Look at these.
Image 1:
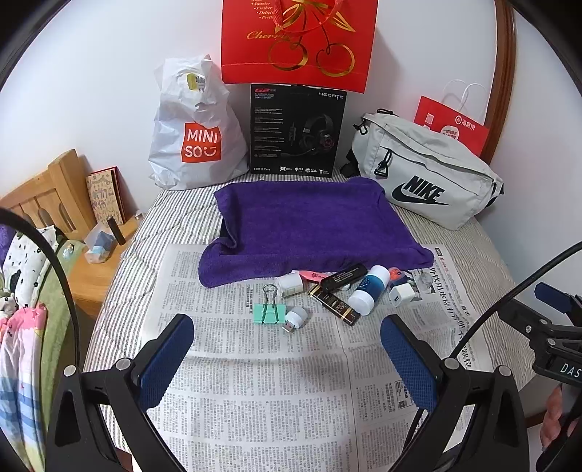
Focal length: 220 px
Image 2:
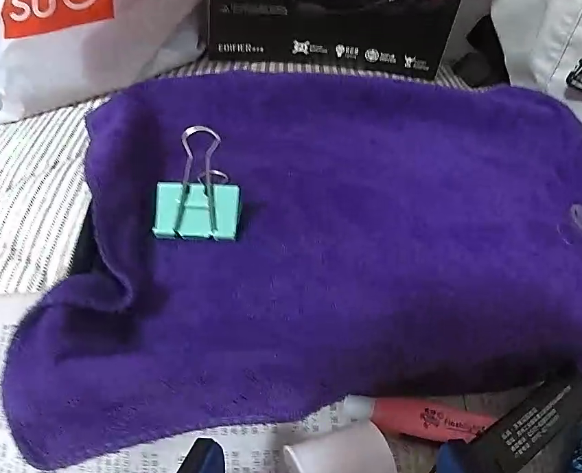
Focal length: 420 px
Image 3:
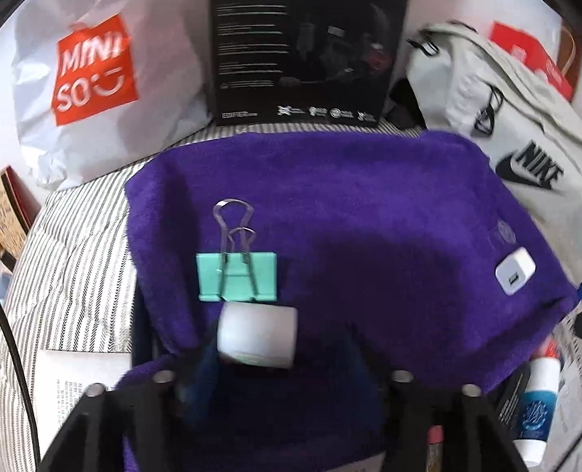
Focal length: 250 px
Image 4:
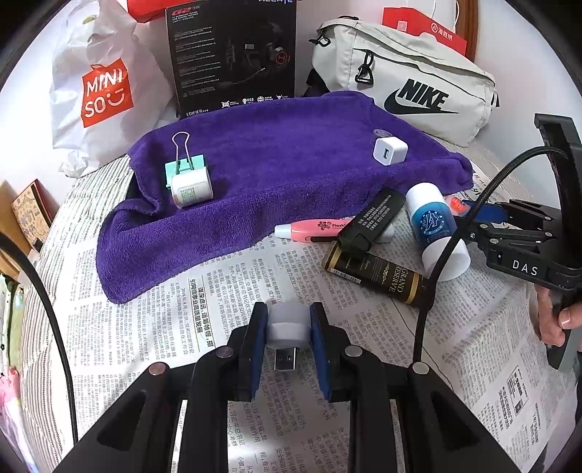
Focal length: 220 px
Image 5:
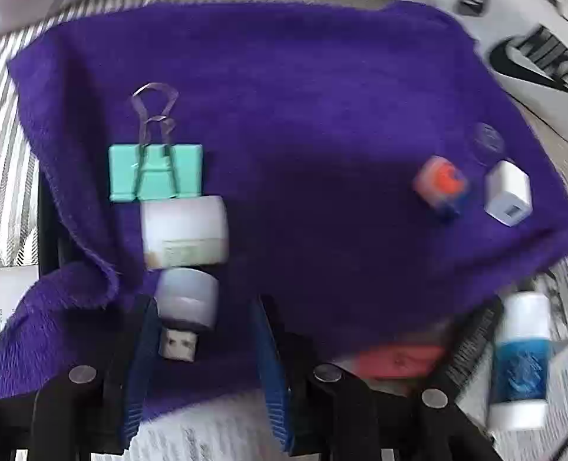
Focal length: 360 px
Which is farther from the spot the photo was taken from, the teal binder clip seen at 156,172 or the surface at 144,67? the surface at 144,67
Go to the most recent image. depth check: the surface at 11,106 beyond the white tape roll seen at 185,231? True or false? true
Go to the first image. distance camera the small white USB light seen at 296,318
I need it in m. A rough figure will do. about 0.27 meters
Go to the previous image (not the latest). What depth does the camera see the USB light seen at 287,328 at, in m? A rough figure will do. about 0.10 meters
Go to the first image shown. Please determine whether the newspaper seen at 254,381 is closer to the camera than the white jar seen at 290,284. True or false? true
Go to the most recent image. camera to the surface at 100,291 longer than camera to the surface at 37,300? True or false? true
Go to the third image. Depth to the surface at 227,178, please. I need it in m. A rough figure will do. about 0.18 meters
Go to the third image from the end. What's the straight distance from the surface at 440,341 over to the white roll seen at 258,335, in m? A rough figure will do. about 0.11 meters
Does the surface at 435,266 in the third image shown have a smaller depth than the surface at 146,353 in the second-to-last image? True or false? false
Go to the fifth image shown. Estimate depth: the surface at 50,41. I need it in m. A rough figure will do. about 0.15 meters
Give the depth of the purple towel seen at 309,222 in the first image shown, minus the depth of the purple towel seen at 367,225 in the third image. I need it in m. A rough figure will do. 0.24 meters
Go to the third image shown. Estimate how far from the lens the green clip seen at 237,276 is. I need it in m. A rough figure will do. about 0.13 meters
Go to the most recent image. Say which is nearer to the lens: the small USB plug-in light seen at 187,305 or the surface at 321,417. the surface at 321,417
